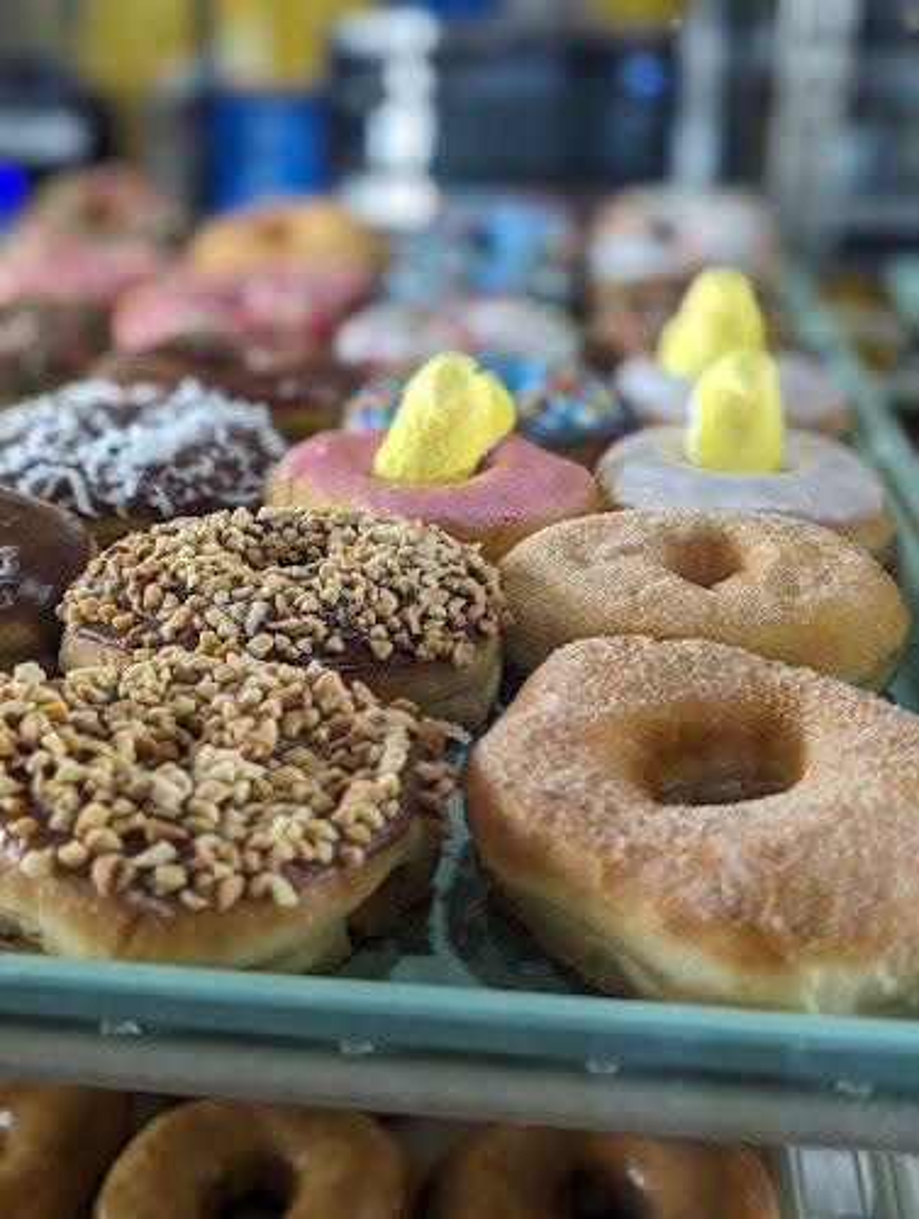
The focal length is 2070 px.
Comparing the chocolate frosted donut near (301, 600) and the yellow chick marshmallow candy near (444, 422), the more distant object is the yellow chick marshmallow candy.
In this image, the depth of the sugar donut with hole near (705, 591) is roughly 0.490 m.
As far as I can tell, the pink frosted donut near (452, 505) is 0.536 m from the camera.
From the viewpoint of this photo, the white frosted donut near (781, 491) is 0.557 m away.
Of point (108, 991) and point (810, 405), the one nearer the lens is point (108, 991).
The distance from the camera to point (359, 1012) is 0.381 m.
